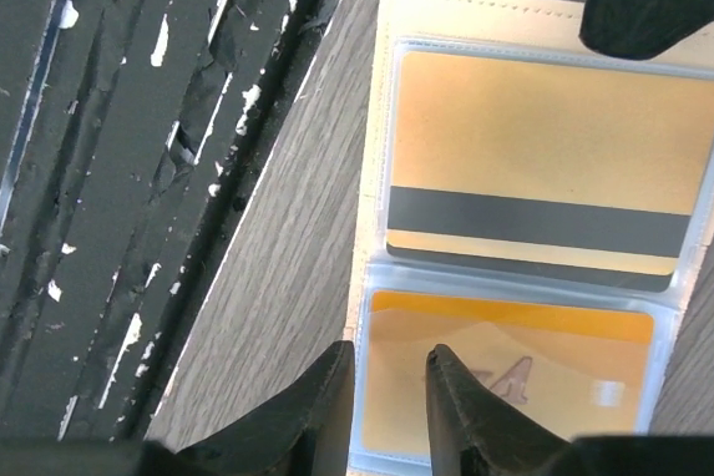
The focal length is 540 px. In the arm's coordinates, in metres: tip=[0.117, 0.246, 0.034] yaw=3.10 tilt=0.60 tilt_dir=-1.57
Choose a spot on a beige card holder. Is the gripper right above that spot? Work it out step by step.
Beige card holder: pixel (445, 14)
Spot straight below the gripper: (389, 329)
Offset right in the picture ~ 0.015 m
Offset up in the picture ~ 0.091 m
Picture right, in the arm's axes = (cos(yaw), sin(yaw)) = (cos(3.10), sin(3.10)) = (-0.999, 0.042)
Picture up, in the arm's axes = (-sin(yaw), cos(yaw)) = (-0.042, -0.999)
Move = offset right * picture right + offset up * picture up = 0.015 * (-0.999, 0.042) + 0.091 * (-0.042, -0.999) = (-0.019, -0.090) m
New position = tip + move = (0.117, 0.246) + (-0.019, -0.090) = (0.098, 0.156) m
Distance to move = sqrt((-0.019)**2 + (-0.090)**2) = 0.092 m
Lined up (within 0.02 m)? 0.092 >= 0.02, so no
